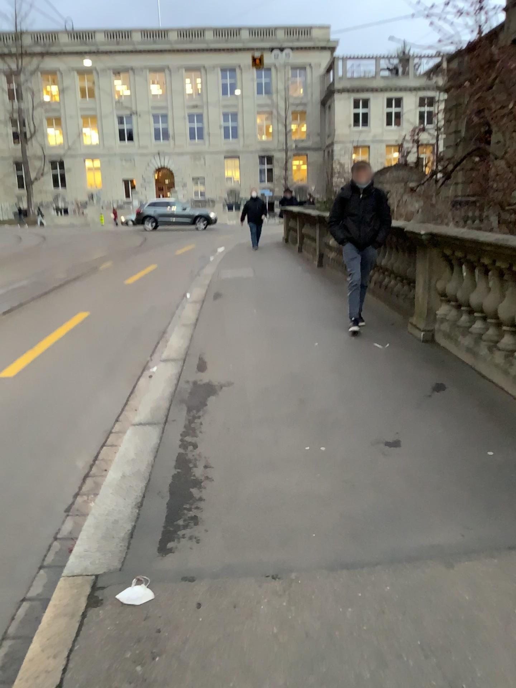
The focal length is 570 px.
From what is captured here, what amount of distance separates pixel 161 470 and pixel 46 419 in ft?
5.02

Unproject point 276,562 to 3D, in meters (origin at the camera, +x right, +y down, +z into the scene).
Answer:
(0.08, 0.94, 2.36)

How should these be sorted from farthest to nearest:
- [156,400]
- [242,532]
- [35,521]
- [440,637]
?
[156,400] → [35,521] → [242,532] → [440,637]

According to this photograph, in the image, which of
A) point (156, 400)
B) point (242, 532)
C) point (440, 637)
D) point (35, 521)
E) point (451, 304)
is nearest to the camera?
point (440, 637)

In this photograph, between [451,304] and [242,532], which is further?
[451,304]

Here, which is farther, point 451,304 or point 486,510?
point 451,304

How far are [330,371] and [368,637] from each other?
8.98 ft

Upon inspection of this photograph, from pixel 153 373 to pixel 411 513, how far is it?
287 centimetres

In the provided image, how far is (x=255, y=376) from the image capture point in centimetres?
455

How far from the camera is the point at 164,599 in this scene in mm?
2174

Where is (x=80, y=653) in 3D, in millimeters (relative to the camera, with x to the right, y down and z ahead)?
(-594, 1066, 1914)

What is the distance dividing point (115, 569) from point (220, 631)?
598 millimetres

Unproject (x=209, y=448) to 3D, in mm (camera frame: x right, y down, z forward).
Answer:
(-283, 674, 3410)

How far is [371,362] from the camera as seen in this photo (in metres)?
4.68

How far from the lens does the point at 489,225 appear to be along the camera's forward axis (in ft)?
13.2

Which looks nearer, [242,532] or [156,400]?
[242,532]

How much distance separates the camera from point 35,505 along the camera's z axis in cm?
308

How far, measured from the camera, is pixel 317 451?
10.8 ft

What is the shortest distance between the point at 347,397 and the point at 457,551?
69.6 inches

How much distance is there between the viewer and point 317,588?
2.19 metres

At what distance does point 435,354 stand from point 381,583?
9.72 feet

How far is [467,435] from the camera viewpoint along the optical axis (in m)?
3.38

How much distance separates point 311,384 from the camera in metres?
4.32
